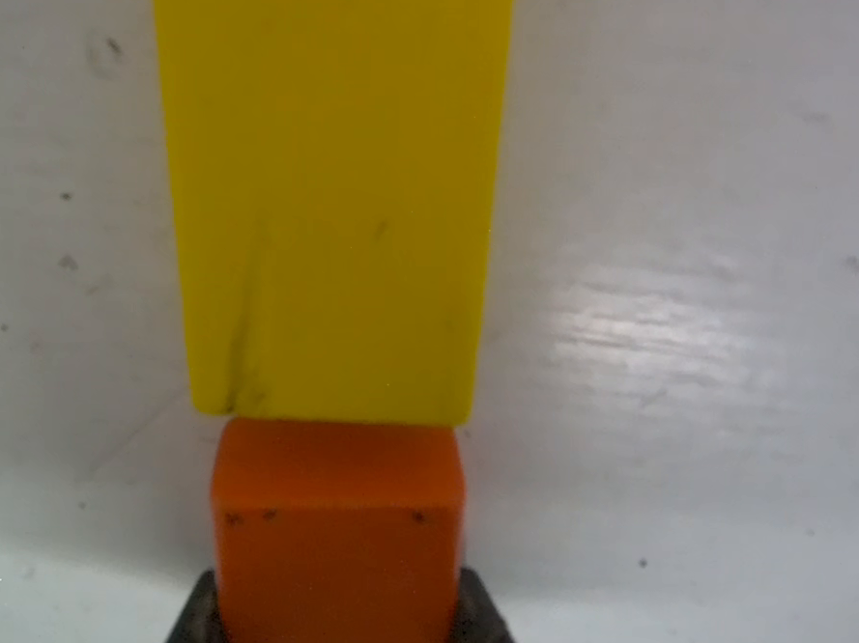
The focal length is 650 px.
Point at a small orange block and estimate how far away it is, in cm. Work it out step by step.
Pixel: (334, 565)
Endpoints: (222, 620), (453, 620)
Apparent span = 453 − 222 = 231 px
Actual span ≈ 2.9 cm
Distance = focal length × actual span / apparent span = 650 × 2.9 / 231 = 8.2 cm
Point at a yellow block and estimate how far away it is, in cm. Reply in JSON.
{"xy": [329, 63], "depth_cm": 5.6}
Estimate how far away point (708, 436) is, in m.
0.084
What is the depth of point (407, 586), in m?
0.079
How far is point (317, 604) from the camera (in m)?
0.081
